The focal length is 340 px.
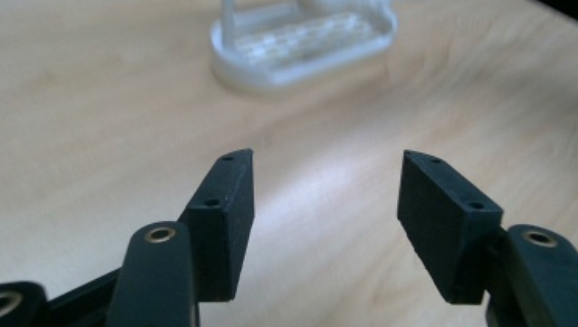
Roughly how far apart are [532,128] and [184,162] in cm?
26.4

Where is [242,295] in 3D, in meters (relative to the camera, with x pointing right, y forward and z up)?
(-0.021, 0.152, -0.059)

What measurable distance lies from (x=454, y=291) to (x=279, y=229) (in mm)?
108

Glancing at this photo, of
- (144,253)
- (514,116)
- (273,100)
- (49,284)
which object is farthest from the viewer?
(514,116)

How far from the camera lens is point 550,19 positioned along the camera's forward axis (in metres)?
0.413

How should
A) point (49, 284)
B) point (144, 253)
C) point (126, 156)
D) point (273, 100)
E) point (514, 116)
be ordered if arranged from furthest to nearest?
point (514, 116) > point (273, 100) > point (126, 156) > point (49, 284) > point (144, 253)

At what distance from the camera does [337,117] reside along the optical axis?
23.4 cm

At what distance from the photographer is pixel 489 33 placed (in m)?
0.359

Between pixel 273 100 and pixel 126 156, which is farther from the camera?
pixel 273 100

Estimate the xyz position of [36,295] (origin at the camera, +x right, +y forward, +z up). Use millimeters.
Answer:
(-40, 54, -21)

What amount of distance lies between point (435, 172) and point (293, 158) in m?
0.124

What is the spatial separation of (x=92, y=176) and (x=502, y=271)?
0.182 meters

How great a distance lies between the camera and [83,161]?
18.2cm

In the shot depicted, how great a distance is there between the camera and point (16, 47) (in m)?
0.228

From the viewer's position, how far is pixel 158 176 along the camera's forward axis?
0.183 metres

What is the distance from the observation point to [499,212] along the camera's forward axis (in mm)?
69

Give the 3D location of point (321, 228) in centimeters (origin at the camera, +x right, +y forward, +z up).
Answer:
(1.7, 17.9, -3.4)

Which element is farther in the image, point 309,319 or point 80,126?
point 80,126

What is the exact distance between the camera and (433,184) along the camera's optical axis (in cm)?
8.3

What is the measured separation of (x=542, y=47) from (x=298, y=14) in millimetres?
280

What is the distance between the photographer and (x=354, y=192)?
19.7cm

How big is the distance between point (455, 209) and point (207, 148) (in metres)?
0.153

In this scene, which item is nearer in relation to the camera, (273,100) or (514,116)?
(273,100)
